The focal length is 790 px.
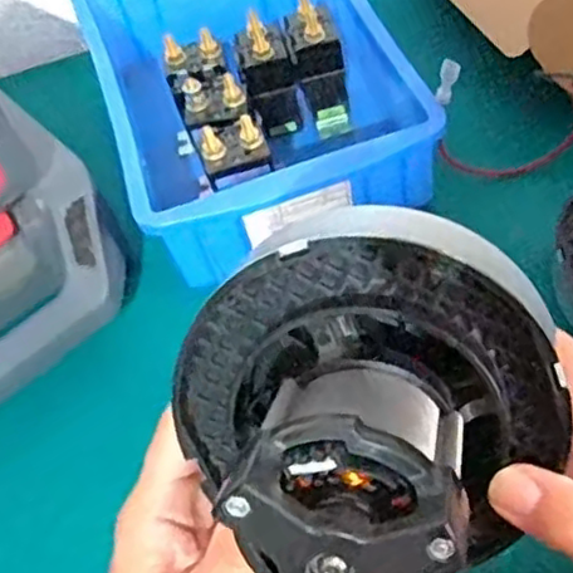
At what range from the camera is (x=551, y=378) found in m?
0.233

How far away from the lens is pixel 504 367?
0.791 ft

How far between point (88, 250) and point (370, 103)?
0.676ft

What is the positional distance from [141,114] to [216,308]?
372mm

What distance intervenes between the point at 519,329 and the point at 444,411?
0.034m

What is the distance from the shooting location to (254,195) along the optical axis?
42.1 cm

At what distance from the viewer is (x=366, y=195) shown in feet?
1.507

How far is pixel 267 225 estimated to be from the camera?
46.3cm

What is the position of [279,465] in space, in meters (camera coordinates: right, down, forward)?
(-0.001, 0.044, 0.199)

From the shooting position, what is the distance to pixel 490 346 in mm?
239

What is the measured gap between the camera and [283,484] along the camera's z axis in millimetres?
197

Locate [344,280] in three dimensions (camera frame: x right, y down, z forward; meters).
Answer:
(0.019, -0.002, 0.243)

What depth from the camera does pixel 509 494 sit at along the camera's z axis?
24.1cm

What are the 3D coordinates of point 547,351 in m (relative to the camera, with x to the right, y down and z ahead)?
(0.080, 0.020, 0.230)

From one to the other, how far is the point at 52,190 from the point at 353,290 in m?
0.252

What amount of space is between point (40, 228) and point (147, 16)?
0.647ft

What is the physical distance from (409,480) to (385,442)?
11 millimetres

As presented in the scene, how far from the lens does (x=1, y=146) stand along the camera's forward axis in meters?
0.426
